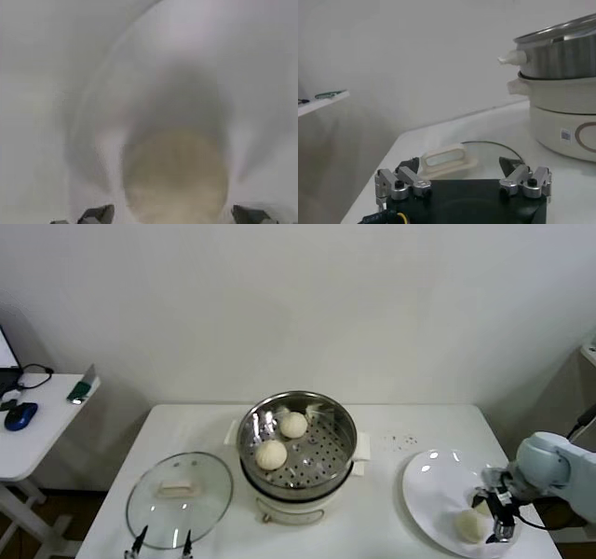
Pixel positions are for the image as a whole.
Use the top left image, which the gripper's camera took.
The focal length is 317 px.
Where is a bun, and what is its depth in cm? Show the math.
Pixel: (175, 182)
Opposite edges: (123, 182), (228, 182)
Size in the image = 228 − 123 = 105 px
Real size ≈ 8.4 cm
Distance from the camera = focal length × real size / size in the image = 317 × 8.4 / 105 = 25.4 cm
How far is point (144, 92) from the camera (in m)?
0.244
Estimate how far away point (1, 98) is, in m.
0.253
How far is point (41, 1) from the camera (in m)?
0.253
